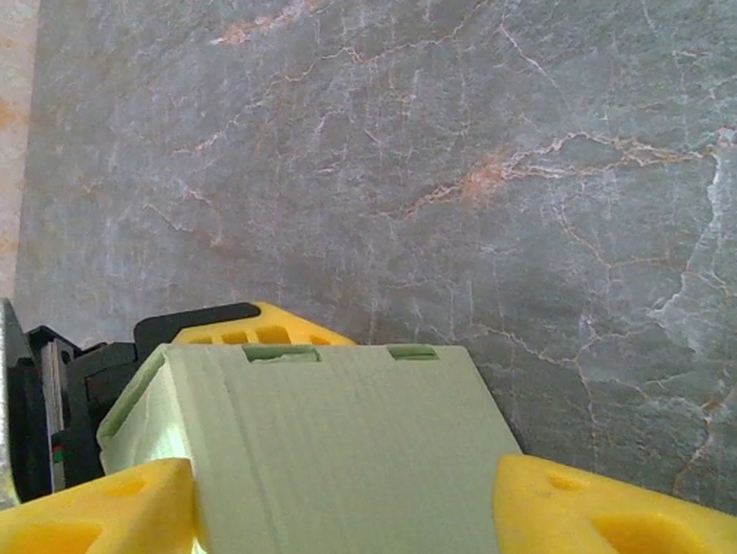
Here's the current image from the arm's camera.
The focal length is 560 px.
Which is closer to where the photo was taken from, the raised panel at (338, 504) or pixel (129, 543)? pixel (129, 543)
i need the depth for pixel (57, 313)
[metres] 0.476 m
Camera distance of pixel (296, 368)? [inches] 4.8 in
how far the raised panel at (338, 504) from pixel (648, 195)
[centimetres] 10.2 cm
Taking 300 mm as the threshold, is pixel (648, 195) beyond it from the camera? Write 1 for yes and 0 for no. 0
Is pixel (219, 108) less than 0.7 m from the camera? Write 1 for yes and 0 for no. 1
